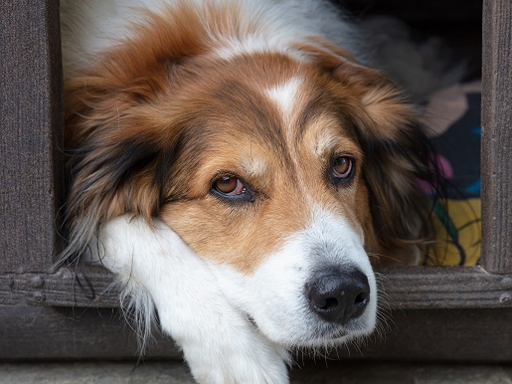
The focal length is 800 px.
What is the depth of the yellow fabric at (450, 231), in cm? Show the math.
Edge pixels: (453, 199), (453, 266)
Real span ≈ 25.1 cm
Apparent span = 266 - 199 = 67 px
Distance from the camera = focal length × real span / apparent span = 800 × 25.1 / 67 = 299.7 cm
